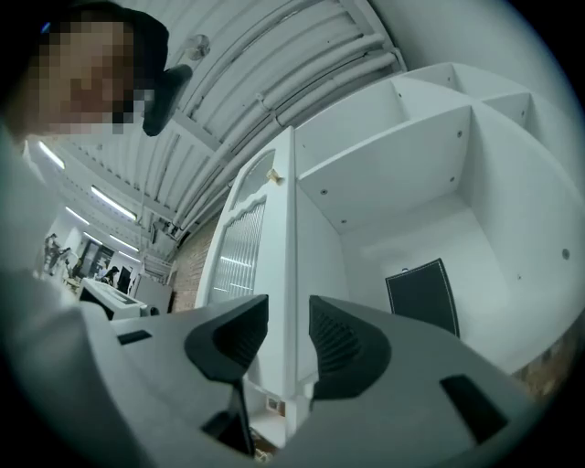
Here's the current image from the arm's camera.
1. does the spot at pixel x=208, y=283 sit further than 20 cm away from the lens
yes
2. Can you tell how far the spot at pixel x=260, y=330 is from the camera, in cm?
Estimated at 8.4 cm.
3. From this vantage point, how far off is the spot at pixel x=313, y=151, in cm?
The depth is 48.5 cm.
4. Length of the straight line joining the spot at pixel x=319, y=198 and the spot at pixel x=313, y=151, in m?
Just about 0.302 m.
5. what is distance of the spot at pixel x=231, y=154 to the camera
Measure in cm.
It's about 140.0 cm away.
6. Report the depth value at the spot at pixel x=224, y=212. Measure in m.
Roughly 0.417 m.
